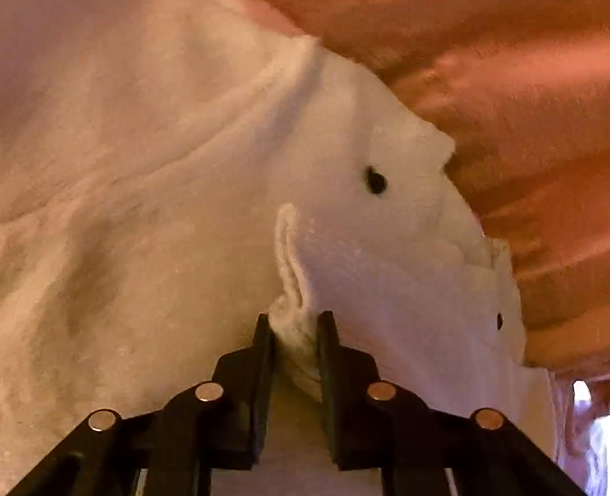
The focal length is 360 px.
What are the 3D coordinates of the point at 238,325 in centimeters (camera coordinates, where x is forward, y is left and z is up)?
(13.6, 2.6, -3.0)

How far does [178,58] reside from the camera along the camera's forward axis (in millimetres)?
141

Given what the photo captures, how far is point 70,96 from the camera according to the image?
0.341 ft

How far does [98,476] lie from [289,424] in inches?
3.43

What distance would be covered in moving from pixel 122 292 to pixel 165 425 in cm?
6.4

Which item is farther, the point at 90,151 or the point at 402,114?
the point at 402,114

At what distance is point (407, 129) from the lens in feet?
0.806

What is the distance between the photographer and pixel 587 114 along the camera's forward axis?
18.8 centimetres

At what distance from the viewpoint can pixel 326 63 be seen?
0.702 feet

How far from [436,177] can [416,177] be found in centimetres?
2.3

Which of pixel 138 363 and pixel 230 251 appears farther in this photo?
pixel 230 251

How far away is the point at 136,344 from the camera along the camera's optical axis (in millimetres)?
113

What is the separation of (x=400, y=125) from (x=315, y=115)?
0.080 meters

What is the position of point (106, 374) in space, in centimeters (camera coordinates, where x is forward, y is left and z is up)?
(10.2, 6.7, -4.4)

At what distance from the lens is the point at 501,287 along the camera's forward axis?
31.8 centimetres

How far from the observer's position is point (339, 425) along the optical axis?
0.244 feet

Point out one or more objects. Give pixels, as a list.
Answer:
- white fleece garment (94, 180)

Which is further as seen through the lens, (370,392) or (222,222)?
(222,222)
